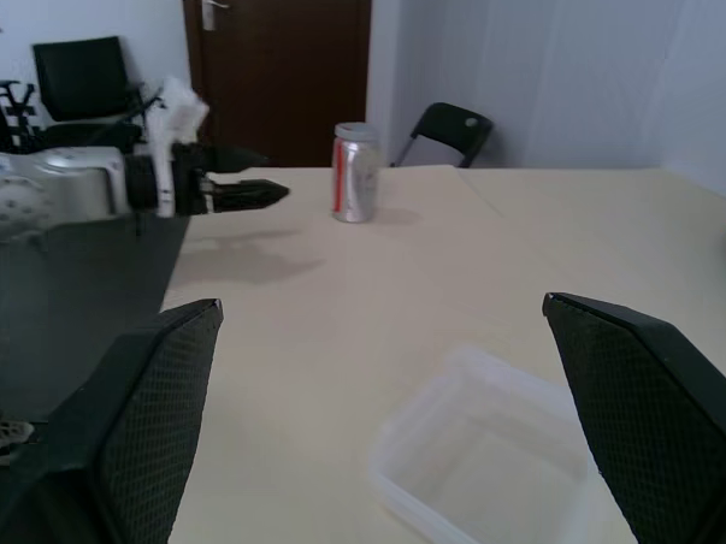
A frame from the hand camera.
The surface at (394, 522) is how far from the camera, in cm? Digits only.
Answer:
24.4
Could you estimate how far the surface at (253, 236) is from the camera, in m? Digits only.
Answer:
0.512
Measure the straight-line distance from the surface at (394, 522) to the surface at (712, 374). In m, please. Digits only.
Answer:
0.214
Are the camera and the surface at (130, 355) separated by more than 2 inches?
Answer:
yep
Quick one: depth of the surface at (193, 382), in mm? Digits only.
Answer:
85
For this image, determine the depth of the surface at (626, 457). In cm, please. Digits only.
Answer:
7.6
